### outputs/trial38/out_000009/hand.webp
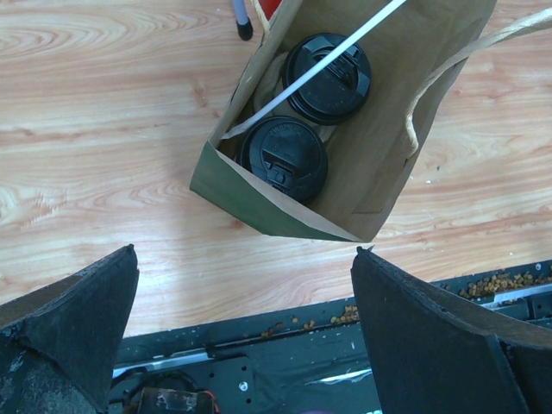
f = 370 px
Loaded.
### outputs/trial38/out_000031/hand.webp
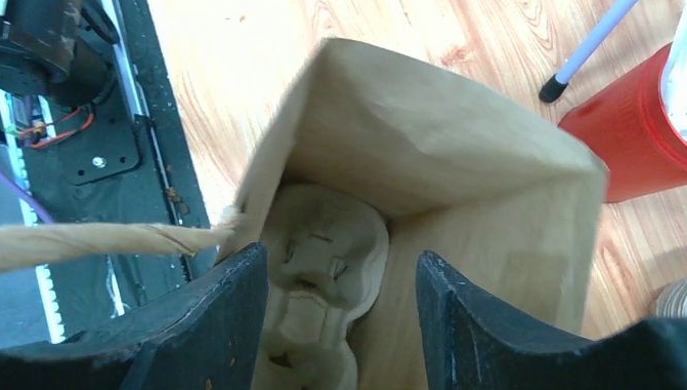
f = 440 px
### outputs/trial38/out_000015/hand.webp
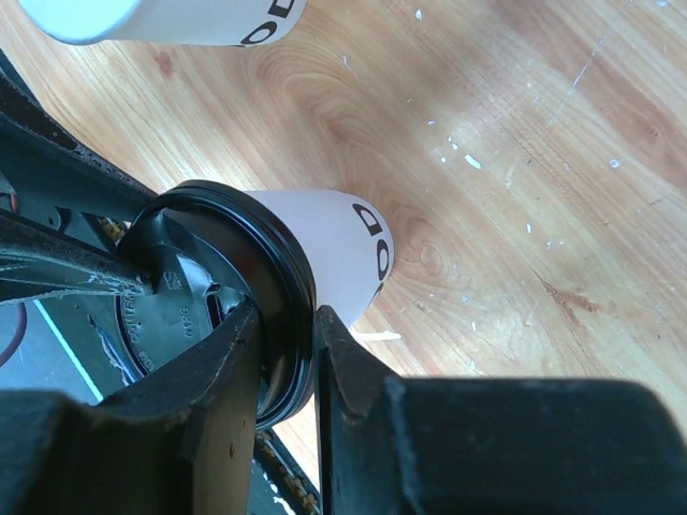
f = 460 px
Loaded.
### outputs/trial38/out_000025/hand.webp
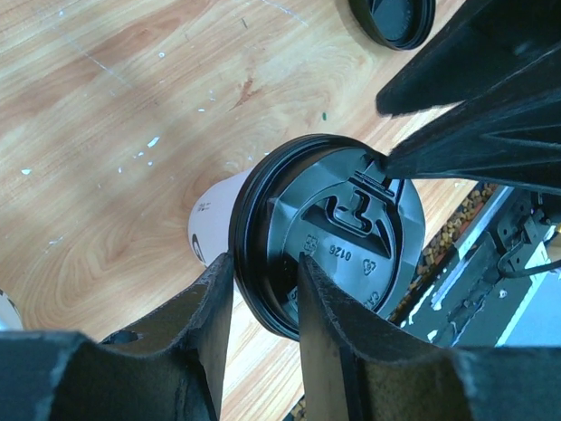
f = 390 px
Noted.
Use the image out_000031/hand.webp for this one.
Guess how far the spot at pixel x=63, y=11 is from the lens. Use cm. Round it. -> 33 cm
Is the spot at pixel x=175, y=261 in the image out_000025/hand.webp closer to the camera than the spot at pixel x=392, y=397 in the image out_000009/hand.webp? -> no
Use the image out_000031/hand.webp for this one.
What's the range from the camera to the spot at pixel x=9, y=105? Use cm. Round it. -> 44 cm
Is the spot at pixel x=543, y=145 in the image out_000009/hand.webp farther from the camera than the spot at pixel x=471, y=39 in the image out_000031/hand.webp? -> yes
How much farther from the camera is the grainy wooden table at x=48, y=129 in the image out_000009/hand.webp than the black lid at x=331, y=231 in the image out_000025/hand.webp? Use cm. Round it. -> 27 cm
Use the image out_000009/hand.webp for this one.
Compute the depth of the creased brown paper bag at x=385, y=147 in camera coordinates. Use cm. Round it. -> 28 cm
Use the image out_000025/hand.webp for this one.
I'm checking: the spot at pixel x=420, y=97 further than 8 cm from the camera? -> yes
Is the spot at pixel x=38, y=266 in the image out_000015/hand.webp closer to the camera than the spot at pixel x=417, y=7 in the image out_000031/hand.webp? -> yes
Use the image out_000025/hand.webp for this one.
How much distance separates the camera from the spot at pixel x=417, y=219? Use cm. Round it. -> 17 cm
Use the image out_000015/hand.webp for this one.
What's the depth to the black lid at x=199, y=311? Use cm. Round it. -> 15 cm
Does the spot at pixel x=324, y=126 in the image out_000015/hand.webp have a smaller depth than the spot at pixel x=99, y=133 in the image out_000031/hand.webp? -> yes
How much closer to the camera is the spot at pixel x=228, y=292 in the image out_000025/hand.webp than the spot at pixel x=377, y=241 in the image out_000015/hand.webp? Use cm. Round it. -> 10 cm
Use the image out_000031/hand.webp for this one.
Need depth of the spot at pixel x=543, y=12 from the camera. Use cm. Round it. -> 46 cm
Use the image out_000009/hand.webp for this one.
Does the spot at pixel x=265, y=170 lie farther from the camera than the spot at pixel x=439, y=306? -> yes
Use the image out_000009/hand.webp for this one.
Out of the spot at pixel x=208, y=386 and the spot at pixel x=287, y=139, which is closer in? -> the spot at pixel x=287, y=139
